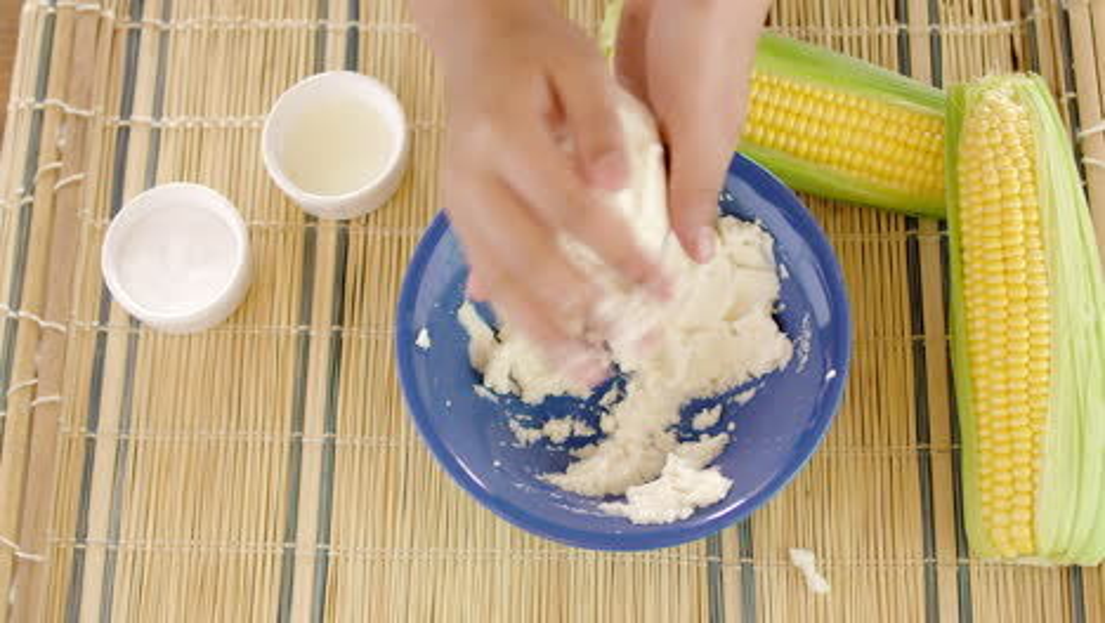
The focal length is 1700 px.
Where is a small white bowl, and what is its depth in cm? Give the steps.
Pixel: (178, 258)
Opposite edges: (121, 211), (234, 307)
Size in pixels = sqrt((234 - 121)**2 + (307 - 211)**2) = 148 px
Physical size ~ 6.3 cm
Depth = focal length * physical size / size in pixels = 1700 * 6.3 / 148 = 72.4 cm
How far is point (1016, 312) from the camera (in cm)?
66.0
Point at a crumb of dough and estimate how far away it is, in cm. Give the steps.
Pixel: (671, 494)
Opposite edges: (605, 510), (726, 477)
Size in pixels = sqrt((726 - 605)**2 + (510 - 477)**2) = 125 px
Physical size ~ 4.8 cm
Depth = focal length * physical size / size in pixels = 1700 * 4.8 / 125 = 65.3 cm
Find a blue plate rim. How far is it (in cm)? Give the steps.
Pixel: (659, 532)
Opposite edges: (423, 442), (848, 343)
Size in pixels = sqrt((848 - 423)**2 + (442 - 343)**2) = 436 px
Physical size ~ 17.0 cm
Depth = focal length * physical size / size in pixels = 1700 * 17.0 / 436 = 66.3 cm
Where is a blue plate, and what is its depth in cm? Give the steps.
Pixel: (759, 421)
Opposite edges: (419, 425), (848, 350)
Size in pixels = sqrt((848 - 419)**2 + (425 - 350)**2) = 436 px
Physical size ~ 17.1 cm
Depth = focal length * physical size / size in pixels = 1700 * 17.1 / 436 = 66.7 cm
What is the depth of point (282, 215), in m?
0.738
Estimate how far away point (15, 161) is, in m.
0.739
